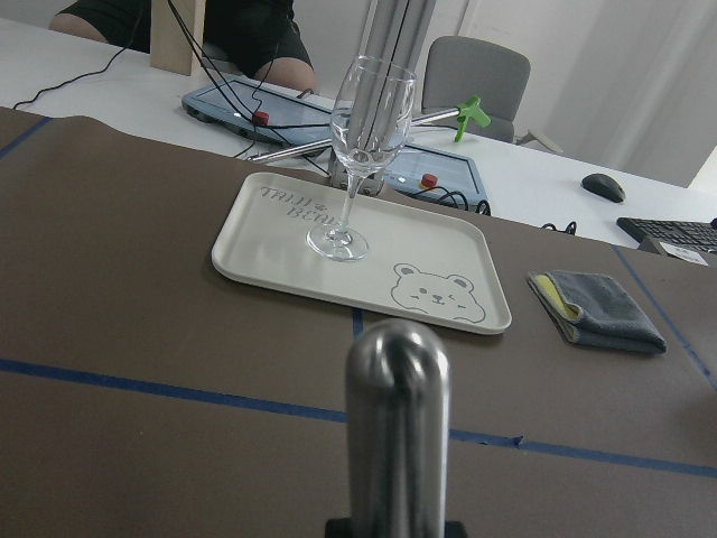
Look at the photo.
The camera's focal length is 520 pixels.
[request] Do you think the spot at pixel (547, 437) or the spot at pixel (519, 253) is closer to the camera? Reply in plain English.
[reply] The spot at pixel (547, 437) is nearer the lens.
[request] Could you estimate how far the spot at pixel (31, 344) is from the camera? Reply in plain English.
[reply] Estimated at 14.8 inches.
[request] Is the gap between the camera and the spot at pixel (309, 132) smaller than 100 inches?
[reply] yes
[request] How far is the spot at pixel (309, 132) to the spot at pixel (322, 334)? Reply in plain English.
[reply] Straight line: 26.8 inches.
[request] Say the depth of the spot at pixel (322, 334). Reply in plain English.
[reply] It's roughly 18.1 inches from the lens.
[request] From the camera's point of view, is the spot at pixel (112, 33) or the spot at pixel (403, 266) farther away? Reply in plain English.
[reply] The spot at pixel (112, 33).
